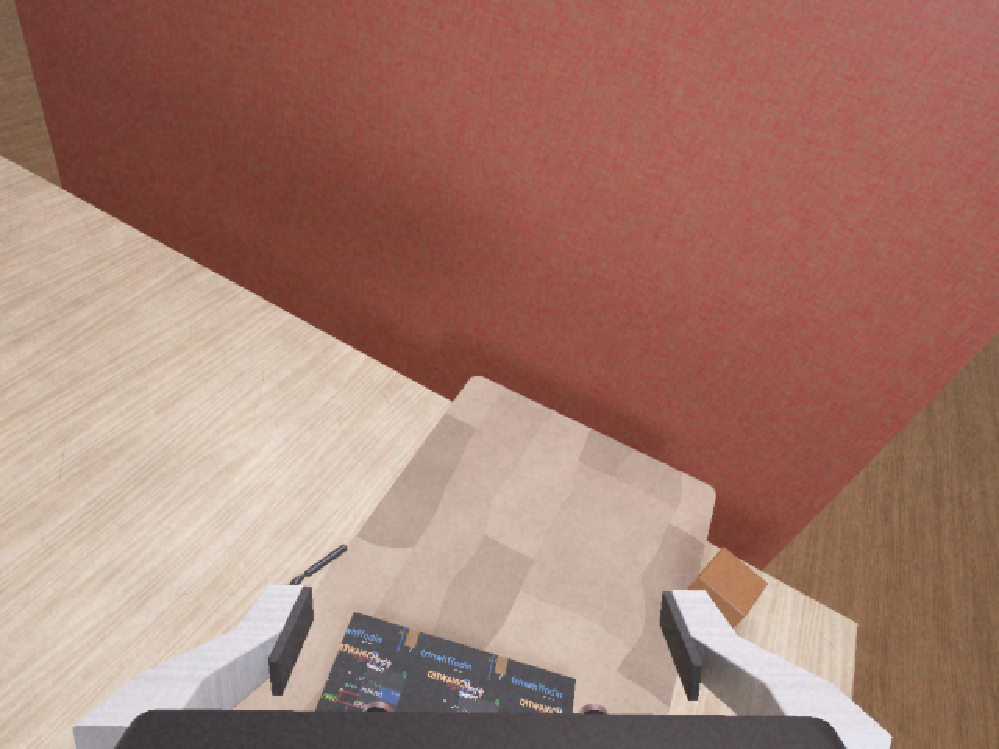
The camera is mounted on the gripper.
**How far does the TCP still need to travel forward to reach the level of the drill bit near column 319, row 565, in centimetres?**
25.0 centimetres

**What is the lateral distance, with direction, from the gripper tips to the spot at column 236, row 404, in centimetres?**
Left: 20.4 centimetres

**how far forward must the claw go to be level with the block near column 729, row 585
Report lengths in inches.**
10.4 inches

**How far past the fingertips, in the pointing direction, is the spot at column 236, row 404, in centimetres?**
36.1 centimetres

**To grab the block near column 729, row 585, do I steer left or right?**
Right

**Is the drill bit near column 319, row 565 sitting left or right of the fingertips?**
Left

